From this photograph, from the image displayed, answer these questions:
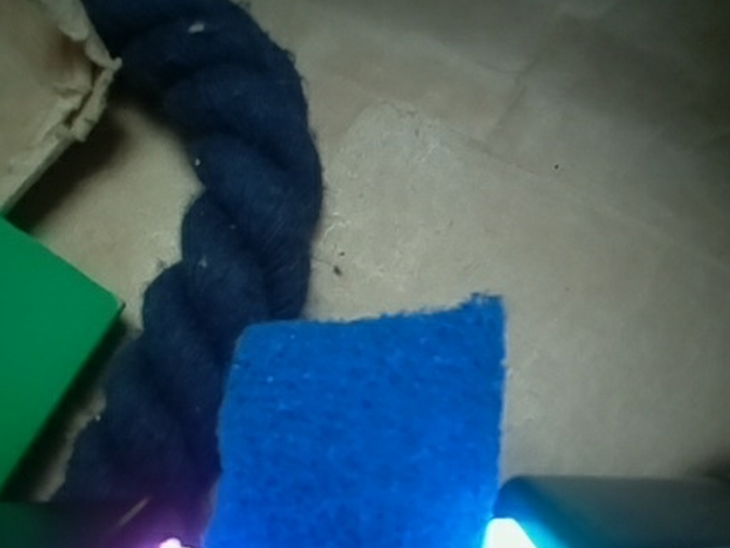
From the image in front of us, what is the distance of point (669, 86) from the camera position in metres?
0.081

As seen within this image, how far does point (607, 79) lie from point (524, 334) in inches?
1.48

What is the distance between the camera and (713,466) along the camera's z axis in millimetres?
68

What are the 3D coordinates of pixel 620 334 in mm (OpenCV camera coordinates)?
(32, 7, 72)

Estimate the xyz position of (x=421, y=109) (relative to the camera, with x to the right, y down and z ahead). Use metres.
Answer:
(0.008, -0.022, 0.078)

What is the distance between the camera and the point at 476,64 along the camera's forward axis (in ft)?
0.266

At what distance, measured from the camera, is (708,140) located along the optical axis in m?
0.080

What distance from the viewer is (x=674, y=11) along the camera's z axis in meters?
0.079

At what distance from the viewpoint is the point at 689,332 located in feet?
0.240

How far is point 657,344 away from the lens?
0.236ft

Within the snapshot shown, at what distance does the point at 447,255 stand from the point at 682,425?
0.035 meters

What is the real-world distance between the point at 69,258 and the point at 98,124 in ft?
0.061

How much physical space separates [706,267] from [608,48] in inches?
1.25

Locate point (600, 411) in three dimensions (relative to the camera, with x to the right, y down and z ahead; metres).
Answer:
(0.028, 0.016, 0.068)

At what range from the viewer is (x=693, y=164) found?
0.080 meters

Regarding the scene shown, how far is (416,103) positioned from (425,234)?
0.019m

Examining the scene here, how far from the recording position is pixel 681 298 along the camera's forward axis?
0.074 meters

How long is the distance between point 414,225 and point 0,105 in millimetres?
56
